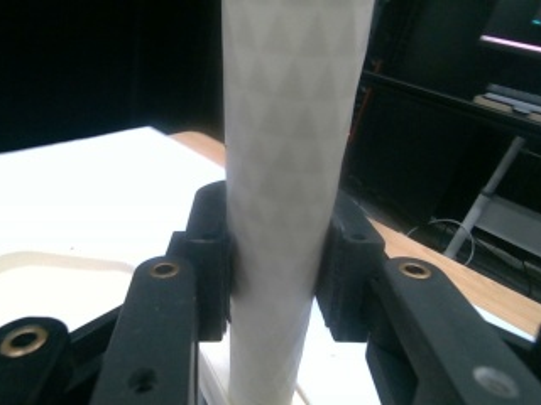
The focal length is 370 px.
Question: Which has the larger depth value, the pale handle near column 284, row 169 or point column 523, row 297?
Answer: point column 523, row 297

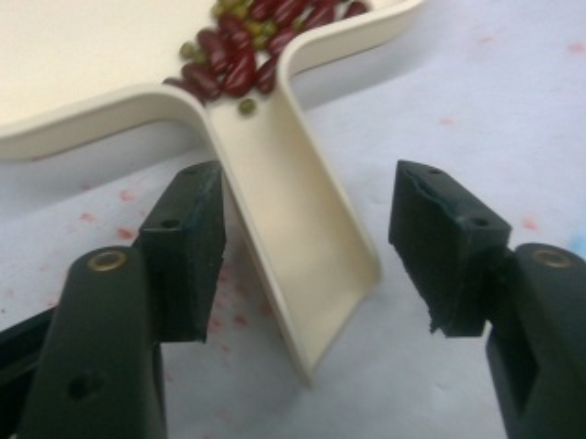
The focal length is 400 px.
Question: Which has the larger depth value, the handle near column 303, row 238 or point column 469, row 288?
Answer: the handle near column 303, row 238

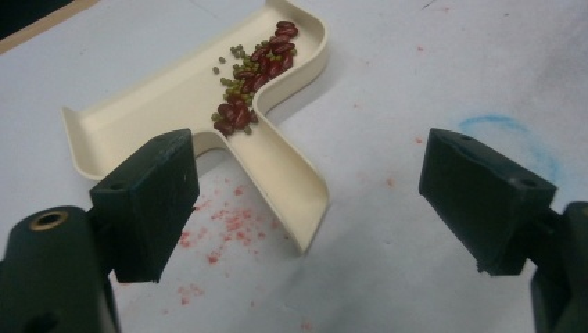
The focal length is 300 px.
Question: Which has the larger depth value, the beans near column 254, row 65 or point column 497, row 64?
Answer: the beans near column 254, row 65

